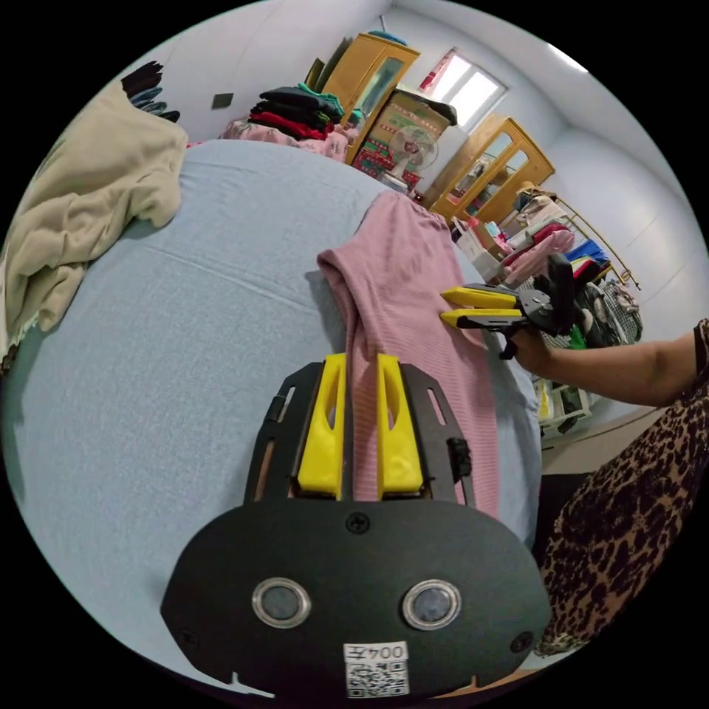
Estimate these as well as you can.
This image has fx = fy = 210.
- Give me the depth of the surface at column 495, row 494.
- Its depth is about 229 mm.
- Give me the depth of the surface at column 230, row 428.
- Its depth is about 153 mm.
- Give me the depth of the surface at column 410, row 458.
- Its depth is about 70 mm.
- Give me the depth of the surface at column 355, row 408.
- Its depth is about 199 mm.
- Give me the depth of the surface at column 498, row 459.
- Its depth is about 270 mm.
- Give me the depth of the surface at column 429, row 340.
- Its depth is about 286 mm.
